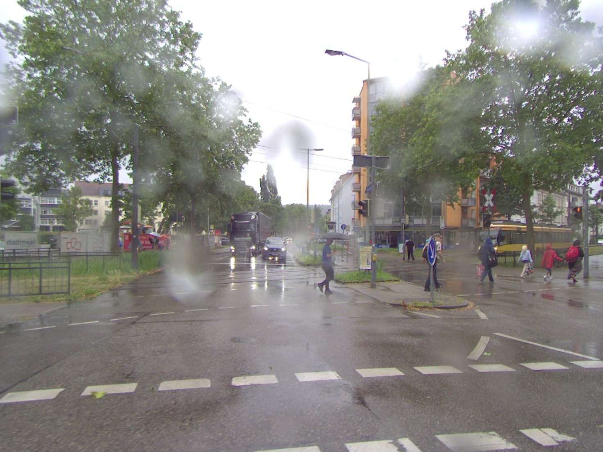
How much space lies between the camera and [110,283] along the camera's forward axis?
517 inches

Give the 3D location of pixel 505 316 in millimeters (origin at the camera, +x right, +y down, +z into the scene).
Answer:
(3772, 1621, 7662)

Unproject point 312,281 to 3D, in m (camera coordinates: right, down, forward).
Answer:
(0.30, 1.54, 11.58)

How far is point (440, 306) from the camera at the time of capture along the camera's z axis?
9.25m

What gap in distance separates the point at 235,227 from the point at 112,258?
16.7 meters

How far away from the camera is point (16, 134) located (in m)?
19.6

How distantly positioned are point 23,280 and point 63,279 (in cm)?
121

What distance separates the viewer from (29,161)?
24.2 metres

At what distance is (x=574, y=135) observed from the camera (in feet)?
71.8

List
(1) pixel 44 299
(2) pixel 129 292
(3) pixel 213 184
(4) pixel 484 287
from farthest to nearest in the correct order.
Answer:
(3) pixel 213 184, (2) pixel 129 292, (4) pixel 484 287, (1) pixel 44 299

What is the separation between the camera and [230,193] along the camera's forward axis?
3363cm

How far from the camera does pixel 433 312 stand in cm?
816

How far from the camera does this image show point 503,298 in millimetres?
10344

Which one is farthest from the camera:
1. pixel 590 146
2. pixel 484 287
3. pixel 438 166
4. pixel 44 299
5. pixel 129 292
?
pixel 590 146

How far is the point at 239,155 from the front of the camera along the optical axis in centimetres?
3376

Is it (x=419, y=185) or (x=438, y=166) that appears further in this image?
(x=419, y=185)

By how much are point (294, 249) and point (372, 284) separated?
2019 cm

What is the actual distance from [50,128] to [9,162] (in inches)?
115

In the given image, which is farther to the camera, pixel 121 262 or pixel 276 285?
pixel 276 285

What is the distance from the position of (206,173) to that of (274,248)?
7.81m

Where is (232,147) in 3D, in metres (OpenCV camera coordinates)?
(-6.39, -6.93, 36.67)

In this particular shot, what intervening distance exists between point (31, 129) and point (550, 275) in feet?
85.9

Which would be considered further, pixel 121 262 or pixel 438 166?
pixel 438 166
